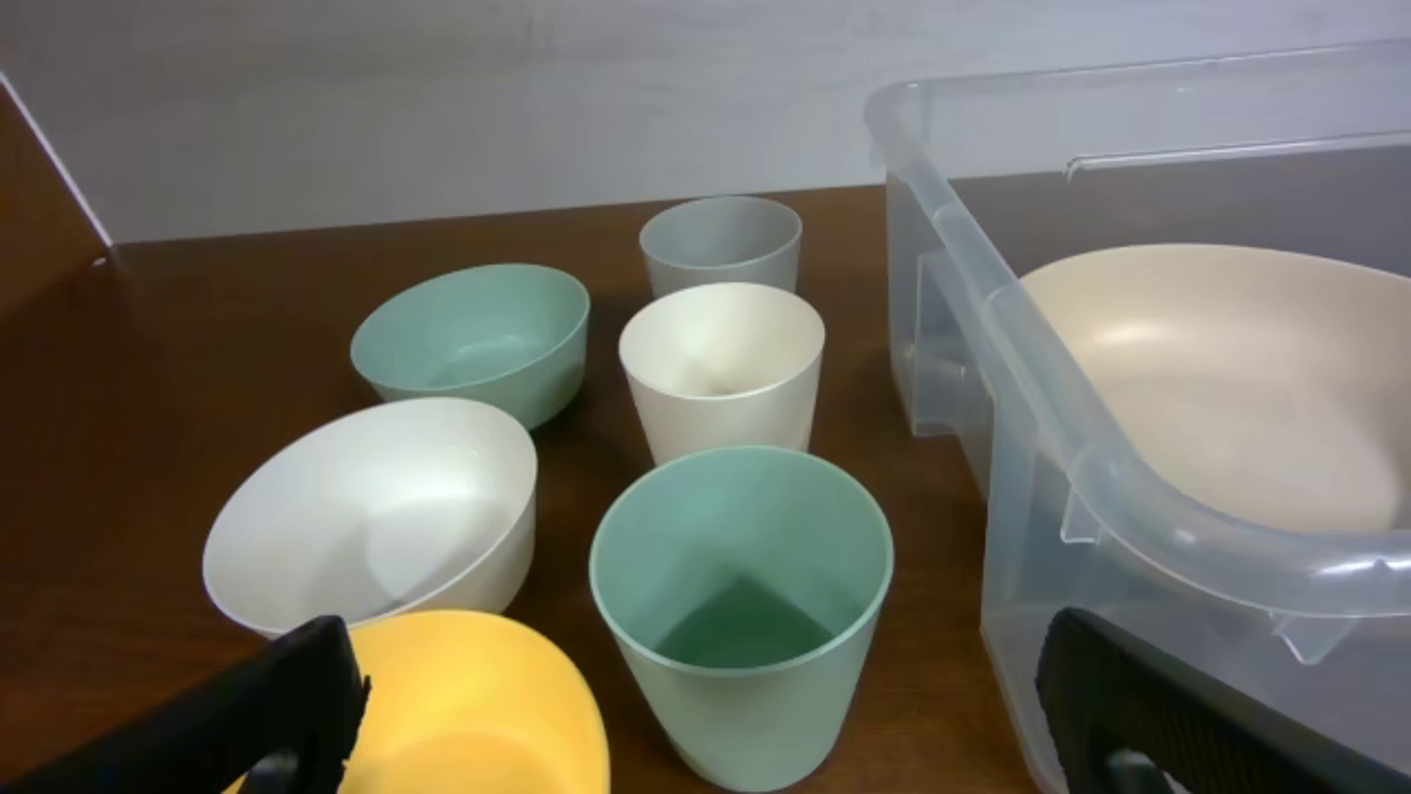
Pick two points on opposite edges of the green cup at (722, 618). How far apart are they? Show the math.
Real span ≈ 9.1 cm
Opposite edges: (681, 752), (777, 447)
Span in pixels = √((777 − 681)² + (752 − 447)²) = 320 px
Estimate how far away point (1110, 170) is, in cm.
32.5
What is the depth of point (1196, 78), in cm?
29.7
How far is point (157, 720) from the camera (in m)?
0.066
